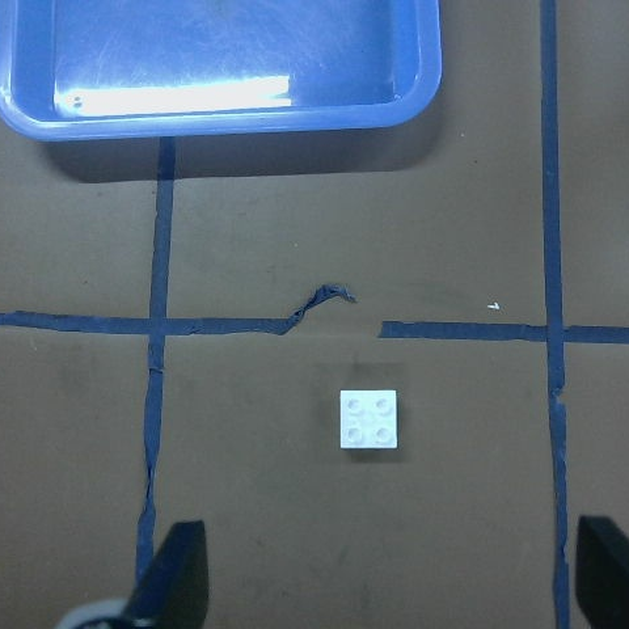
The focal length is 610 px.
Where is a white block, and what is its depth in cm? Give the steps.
Pixel: (368, 412)
Edges: (368, 391), (368, 447)
Span in the image = 447 - 391 = 56 px
True span ≈ 3.1 cm
Depth = focal length * true span / span in the image = 610 * 3.1 / 56 = 33.8 cm
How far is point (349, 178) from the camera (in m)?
0.377
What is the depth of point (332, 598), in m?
0.315
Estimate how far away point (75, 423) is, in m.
0.340
